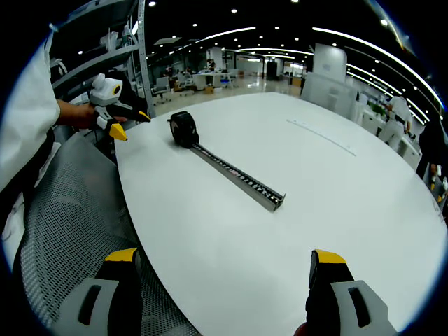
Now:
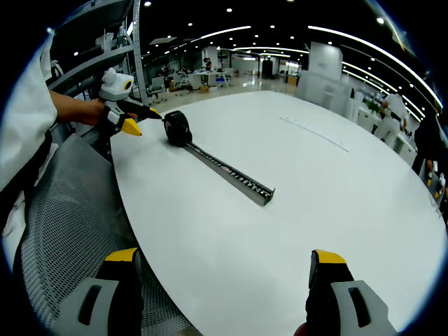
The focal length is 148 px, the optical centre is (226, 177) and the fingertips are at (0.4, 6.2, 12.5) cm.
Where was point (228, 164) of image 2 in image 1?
[237, 168]
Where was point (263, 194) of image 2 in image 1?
[273, 200]
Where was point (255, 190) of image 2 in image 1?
[265, 195]
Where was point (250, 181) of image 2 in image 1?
[259, 186]
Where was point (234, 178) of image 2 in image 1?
[243, 181]
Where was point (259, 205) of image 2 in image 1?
[268, 210]
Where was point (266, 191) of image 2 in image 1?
[276, 196]
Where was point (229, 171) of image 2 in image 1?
[238, 175]
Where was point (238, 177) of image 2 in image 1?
[247, 181]
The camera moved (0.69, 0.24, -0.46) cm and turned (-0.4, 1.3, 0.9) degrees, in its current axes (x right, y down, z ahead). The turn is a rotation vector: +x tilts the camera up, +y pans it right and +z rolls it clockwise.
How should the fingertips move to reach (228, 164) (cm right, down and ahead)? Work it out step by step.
Same point in image 1: (237, 168)
Lens distortion: small
Corrected for the turn = (237, 168) rotated by (0.4, -1.3, -0.9) degrees = (233, 167)
Shift in x = 233 - 228 = 5 px, too small to triangulate
Depth by eye: about 28.6 cm
Right of the camera = (x - centre x) * depth / focal length = (228 - 226) * 28.6 / 148 = 0.4 cm
Down from the camera = (y - centre y) * depth / focal length = (164 - 177) * 28.6 / 148 = -2.5 cm
From the fingertips = (right, down, depth) - fingertips = (0.4, -2.5, 28.6) - (0.4, 6.2, 12.5) = (0.0, -8.7, 16.1) cm
Is that point where the fingertips would close? no
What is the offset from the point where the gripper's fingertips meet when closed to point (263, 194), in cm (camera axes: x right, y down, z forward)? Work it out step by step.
Same point in image 1: (273, 200)
Lens distortion: small
Corrected for the turn = (273, 200) rotated by (0.4, -1.3, -0.9) degrees = (270, 198)
Shift in x = 270 - 263 = 7 px, too small to triangulate
Depth by eye: about 22.4 cm
Right of the camera = (x - centre x) * depth / focal length = (263 - 226) * 22.4 / 148 = 5.6 cm
Down from the camera = (y - centre y) * depth / focal length = (194 - 177) * 22.4 / 148 = 2.6 cm
From the fingertips = (right, down, depth) - fingertips = (5.6, 2.6, 22.4) - (0.4, 6.2, 12.5) = (5.2, -3.6, 9.9) cm
Is that point where the fingertips would close? no
